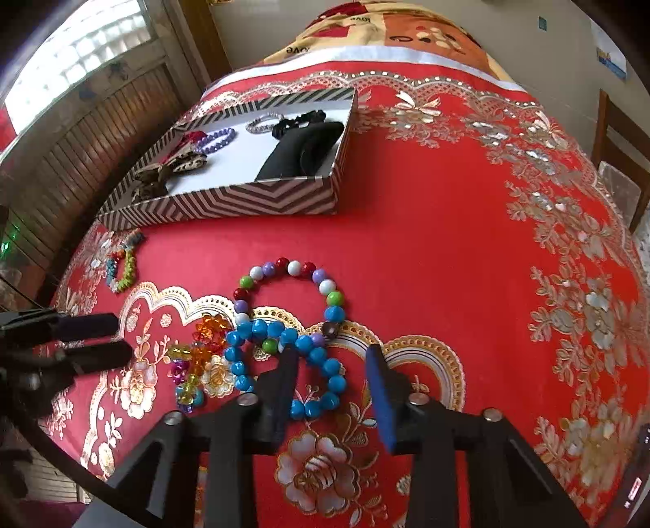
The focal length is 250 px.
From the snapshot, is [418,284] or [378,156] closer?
[418,284]

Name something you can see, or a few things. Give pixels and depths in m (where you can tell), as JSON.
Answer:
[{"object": "crystal flower bracelet", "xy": [203, 349]}, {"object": "multicolour bead bracelet", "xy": [293, 268]}, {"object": "chevron-striped box", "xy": [244, 203], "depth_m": 0.182}, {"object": "blue bead bracelet", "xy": [304, 343]}]

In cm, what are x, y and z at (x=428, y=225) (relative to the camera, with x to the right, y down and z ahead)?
(7.3, -4.5, 16.6)

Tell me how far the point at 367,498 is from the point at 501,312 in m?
0.13

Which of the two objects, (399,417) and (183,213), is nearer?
(399,417)

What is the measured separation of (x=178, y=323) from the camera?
0.16 meters

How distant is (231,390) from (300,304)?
67 millimetres

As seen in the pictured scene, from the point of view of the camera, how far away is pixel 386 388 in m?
0.09

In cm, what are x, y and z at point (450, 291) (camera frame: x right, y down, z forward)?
(7.5, 0.2, 14.0)

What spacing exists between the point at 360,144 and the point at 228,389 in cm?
25.2

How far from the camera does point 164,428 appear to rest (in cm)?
5.7

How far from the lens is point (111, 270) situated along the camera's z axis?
200 mm

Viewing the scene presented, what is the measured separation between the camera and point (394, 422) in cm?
7.0

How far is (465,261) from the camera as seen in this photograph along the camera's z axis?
14.8 cm

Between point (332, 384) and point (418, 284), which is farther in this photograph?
point (418, 284)

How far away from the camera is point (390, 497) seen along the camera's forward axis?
0.298 ft

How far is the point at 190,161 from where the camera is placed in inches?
10.09
